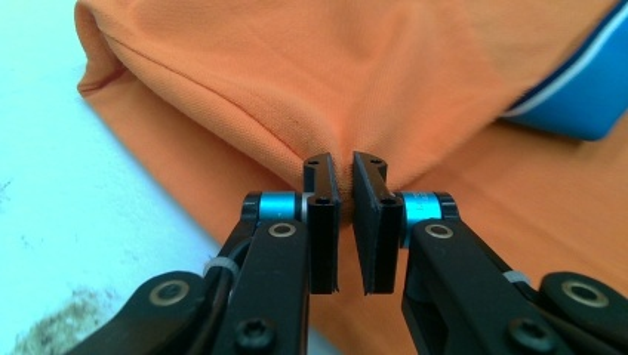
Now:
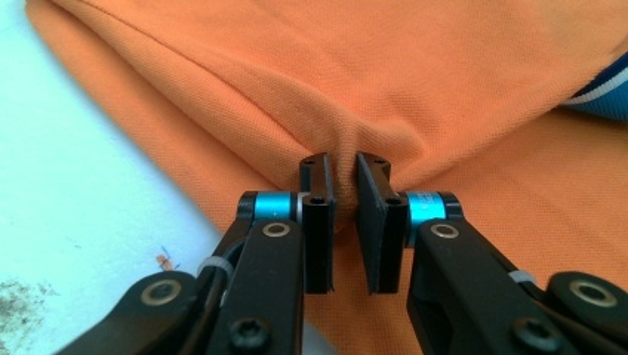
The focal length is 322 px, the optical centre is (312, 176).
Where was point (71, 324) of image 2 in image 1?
hidden
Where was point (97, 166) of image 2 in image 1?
[145, 188]
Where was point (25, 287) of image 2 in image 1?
[94, 294]
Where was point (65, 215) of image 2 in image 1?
[121, 231]
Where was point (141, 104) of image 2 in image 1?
[179, 134]
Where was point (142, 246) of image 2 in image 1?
[191, 255]
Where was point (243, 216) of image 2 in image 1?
on the gripper
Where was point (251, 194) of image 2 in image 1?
on the gripper
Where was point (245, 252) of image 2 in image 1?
on the gripper
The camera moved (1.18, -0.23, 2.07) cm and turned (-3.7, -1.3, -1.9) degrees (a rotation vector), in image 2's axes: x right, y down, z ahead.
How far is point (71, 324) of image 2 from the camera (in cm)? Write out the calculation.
Match in image 1: hidden, so can't triangulate
Depth: about 9.8 cm
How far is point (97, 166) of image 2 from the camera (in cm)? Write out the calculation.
Match in image 1: (145, 188)
Lens distortion: small
With the camera's turn undone = (145, 188) rotated by (3.7, 1.3, 1.9) degrees = (154, 162)
Disparity in x = 154 - 97 = 57 px
Pixels from centre = 154 - 312 = -158 px
Depth = (focal length * move right - pixels from centre * move ahead) / disparity = (322 * 1.18 - (-158) * 2.07) / 57 = (379.96 - (-327.06)) / 57 = 707.02 / 57 = 12.4 cm
